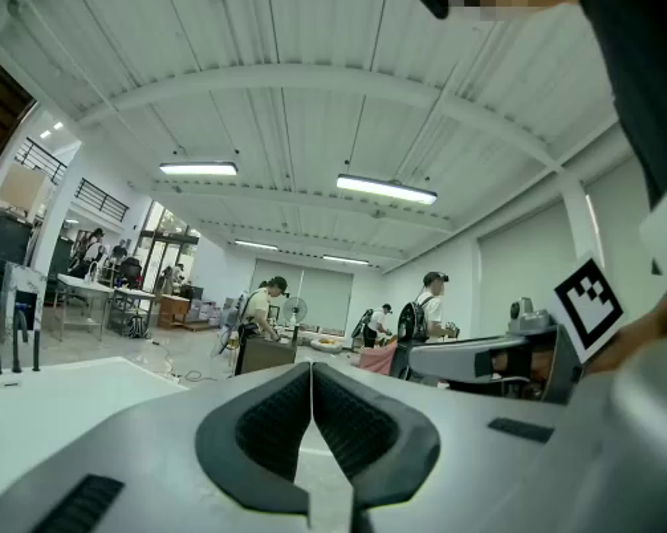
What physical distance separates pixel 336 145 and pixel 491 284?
9.650ft

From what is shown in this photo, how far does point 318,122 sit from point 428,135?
1.118 metres

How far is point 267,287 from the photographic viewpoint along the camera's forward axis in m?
2.273

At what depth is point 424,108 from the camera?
1.299 meters

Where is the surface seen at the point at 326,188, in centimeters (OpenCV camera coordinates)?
(-8.5, -117.0, 291.8)

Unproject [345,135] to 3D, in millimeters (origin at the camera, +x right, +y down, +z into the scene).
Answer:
(153, -1384, 1927)

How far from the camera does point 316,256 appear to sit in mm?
5097

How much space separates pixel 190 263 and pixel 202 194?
8.394ft

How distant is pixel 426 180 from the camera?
246.0cm

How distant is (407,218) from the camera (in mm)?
3190

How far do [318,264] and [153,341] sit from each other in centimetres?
400.3

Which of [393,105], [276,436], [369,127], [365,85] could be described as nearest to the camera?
[276,436]

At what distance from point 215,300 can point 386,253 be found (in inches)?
180.41

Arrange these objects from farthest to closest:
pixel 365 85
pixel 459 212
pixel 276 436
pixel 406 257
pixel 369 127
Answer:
pixel 406 257, pixel 459 212, pixel 369 127, pixel 365 85, pixel 276 436

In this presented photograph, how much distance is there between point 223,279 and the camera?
15.824 feet

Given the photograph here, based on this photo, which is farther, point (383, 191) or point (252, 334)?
point (383, 191)

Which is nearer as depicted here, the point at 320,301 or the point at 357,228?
the point at 357,228

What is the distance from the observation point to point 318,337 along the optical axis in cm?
516.2

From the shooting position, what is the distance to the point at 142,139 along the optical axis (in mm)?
1830

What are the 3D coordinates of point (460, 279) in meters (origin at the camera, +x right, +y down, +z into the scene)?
(2.220, 0.212, 3.261)

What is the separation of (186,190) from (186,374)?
10.092ft

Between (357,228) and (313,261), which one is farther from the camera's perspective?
(313,261)

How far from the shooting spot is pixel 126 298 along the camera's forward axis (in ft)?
7.836
